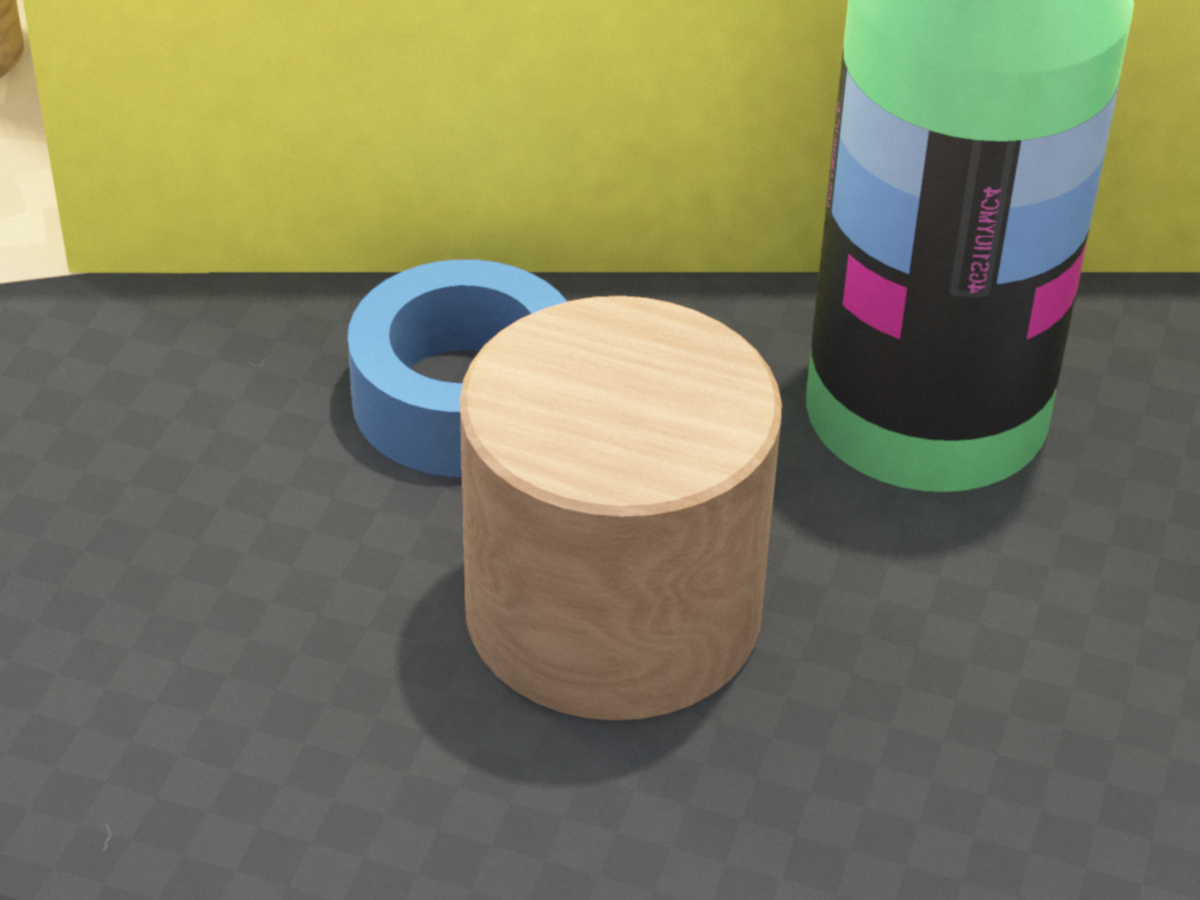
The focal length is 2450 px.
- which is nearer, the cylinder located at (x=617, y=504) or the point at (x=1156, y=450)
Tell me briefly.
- The cylinder located at (x=617, y=504), it seems.
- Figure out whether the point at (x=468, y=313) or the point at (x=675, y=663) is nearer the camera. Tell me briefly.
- The point at (x=675, y=663).
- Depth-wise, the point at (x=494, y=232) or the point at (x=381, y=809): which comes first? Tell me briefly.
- The point at (x=381, y=809), by the look of it.
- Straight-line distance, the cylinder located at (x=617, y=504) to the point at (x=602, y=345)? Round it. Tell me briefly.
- Looks like 4cm.
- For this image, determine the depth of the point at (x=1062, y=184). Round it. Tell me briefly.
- Looks like 47cm.
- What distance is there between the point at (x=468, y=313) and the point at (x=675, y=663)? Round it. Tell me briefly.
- Straight line: 11cm.
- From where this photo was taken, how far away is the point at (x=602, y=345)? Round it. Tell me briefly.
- 47cm or so.
